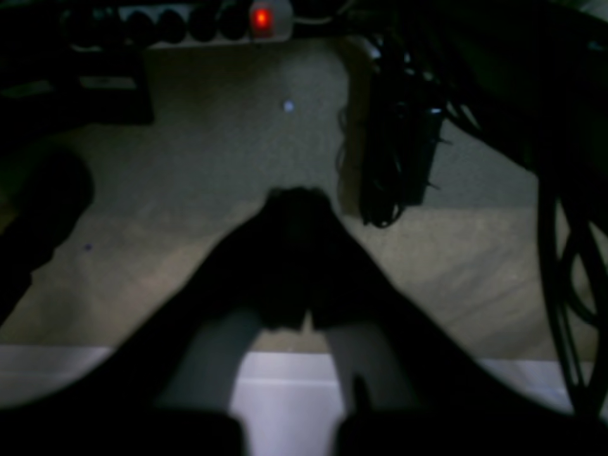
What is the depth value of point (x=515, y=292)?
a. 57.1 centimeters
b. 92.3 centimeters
b. 92.3 centimeters
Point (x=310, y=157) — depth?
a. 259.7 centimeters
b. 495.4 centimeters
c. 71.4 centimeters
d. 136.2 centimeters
c. 71.4 centimeters
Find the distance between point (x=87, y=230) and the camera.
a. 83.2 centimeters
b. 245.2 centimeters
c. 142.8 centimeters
a. 83.2 centimeters
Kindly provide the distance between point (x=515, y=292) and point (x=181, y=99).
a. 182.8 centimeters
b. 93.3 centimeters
b. 93.3 centimeters
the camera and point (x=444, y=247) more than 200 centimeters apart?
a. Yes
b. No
b. No
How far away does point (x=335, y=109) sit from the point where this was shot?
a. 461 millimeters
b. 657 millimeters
b. 657 millimeters
